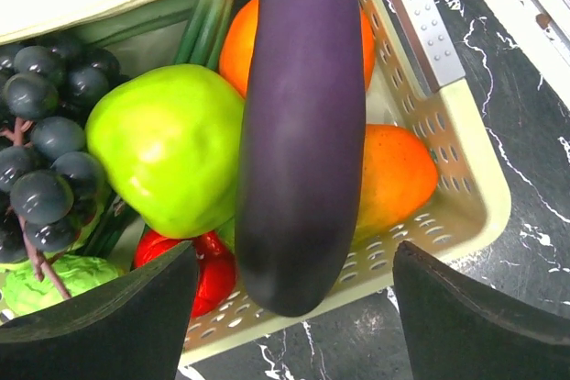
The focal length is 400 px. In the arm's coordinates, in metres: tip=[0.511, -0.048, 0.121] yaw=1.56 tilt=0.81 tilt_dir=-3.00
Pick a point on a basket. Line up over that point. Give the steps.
Basket: at (419, 99)
Spot straight below the gripper: (294, 248)
Gap right in the picture: about 0.051 m
Gap up in the picture: about 0.061 m
Picture right, in the arm's axes = (cos(yaw), sin(yaw)) = (cos(1.56), sin(1.56)) = (0.011, 1.000)
Picture up, in the arm's axes = (-sin(yaw), cos(yaw)) = (-1.000, 0.011)
Move = gap right * picture right + gap up * picture up = 0.051 * (0.011, 1.000) + 0.061 * (-1.000, 0.011) = (-0.060, 0.052) m
New position = tip + move = (0.511, -0.048) + (-0.060, 0.052) = (0.451, 0.004) m
Length of the move = sqrt((-0.060)^2 + 0.052^2) = 0.079 m
Lined up to begin with (within 0.02 m)? 0.079 >= 0.02, so no
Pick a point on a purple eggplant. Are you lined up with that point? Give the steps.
Purple eggplant: at (305, 106)
Spot straight below the gripper: (294, 248)
Gap right in the picture: about 0.005 m
Gap up in the picture: about 0.052 m
Picture right, in the arm's axes = (cos(yaw), sin(yaw)) = (cos(1.56), sin(1.56)) = (0.011, 1.000)
Picture up, in the arm's axes = (-sin(yaw), cos(yaw)) = (-1.000, 0.011)
Move = gap right * picture right + gap up * picture up = 0.005 * (0.011, 1.000) + 0.052 * (-1.000, 0.011) = (-0.052, 0.006) m
New position = tip + move = (0.511, -0.048) + (-0.052, 0.006) = (0.459, -0.042) m
Length of the move = sqrt((-0.052)^2 + 0.006^2) = 0.052 m
Lined up (within 0.02 m)? 0.052 >= 0.02, so no
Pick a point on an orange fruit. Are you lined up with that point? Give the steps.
Orange fruit: at (240, 37)
Spot straight below the gripper: (294, 248)
Gap right in the picture: about -0.032 m
Gap up in the picture: about 0.093 m
Picture right, in the arm's axes = (cos(yaw), sin(yaw)) = (cos(1.56), sin(1.56)) = (0.011, 1.000)
Picture up, in the arm's axes = (-sin(yaw), cos(yaw)) = (-1.000, 0.011)
Move = gap right * picture right + gap up * picture up = -0.032 * (0.011, 1.000) + 0.093 * (-1.000, 0.011) = (-0.093, -0.031) m
New position = tip + move = (0.511, -0.048) + (-0.093, -0.031) = (0.418, -0.079) m
Length of the move = sqrt((-0.093)^2 + (-0.031)^2) = 0.098 m
Lined up (within 0.02 m)? 0.098 >= 0.02, so no
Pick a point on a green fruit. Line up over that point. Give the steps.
Green fruit: at (165, 122)
Spot straight below the gripper: (294, 248)
Gap right in the picture: about -0.051 m
Gap up in the picture: about 0.047 m
Picture right, in the arm's axes = (cos(yaw), sin(yaw)) = (cos(1.56), sin(1.56)) = (0.011, 1.000)
Picture up, in the arm's axes = (-sin(yaw), cos(yaw)) = (-1.000, 0.011)
Move = gap right * picture right + gap up * picture up = -0.051 * (0.011, 1.000) + 0.047 * (-1.000, 0.011) = (-0.048, -0.050) m
New position = tip + move = (0.511, -0.048) + (-0.048, -0.050) = (0.463, -0.098) m
Length of the move = sqrt((-0.048)^2 + (-0.050)^2) = 0.069 m
Lined up to begin with (within 0.02 m)? 0.069 >= 0.02, so no
